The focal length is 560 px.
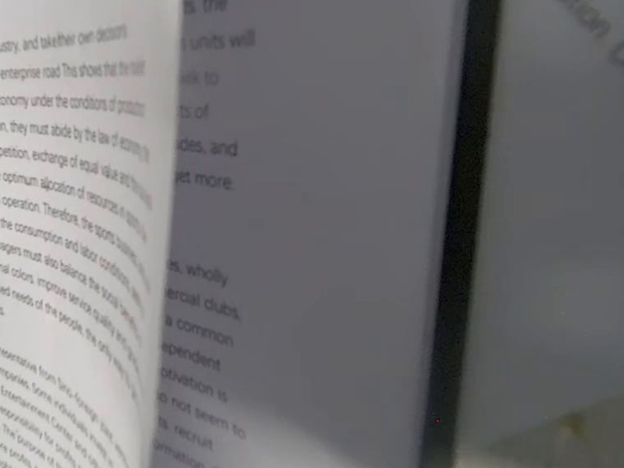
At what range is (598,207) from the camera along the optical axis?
0.318 ft

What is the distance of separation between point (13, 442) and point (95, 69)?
0.11m

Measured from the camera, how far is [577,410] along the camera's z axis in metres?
0.10

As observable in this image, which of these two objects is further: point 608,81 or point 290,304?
point 290,304

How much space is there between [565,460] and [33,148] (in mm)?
122

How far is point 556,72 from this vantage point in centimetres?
9.4

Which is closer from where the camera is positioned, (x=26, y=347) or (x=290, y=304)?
(x=290, y=304)

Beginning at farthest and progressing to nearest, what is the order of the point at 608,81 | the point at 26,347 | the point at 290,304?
the point at 26,347 > the point at 290,304 > the point at 608,81

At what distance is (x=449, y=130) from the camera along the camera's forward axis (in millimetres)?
97

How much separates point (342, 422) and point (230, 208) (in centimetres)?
4.4

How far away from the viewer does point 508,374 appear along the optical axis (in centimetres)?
10.7

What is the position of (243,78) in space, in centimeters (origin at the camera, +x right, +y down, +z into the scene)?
(-1.3, -2.7, 10.5)

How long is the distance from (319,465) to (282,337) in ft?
0.08

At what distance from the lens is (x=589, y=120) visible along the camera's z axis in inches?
3.72

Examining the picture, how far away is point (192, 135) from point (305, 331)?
0.04 meters

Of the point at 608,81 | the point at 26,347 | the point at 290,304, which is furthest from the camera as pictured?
the point at 26,347

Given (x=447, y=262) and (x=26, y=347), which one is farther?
(x=26, y=347)

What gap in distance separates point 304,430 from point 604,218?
62mm

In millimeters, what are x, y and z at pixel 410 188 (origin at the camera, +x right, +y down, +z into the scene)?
(15, -7, 101)

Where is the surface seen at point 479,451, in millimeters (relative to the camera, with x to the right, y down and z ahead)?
(27, 35, 112)

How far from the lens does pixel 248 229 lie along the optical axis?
11.2cm

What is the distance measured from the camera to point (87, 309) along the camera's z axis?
13.4 cm

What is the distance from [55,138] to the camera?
0.12m
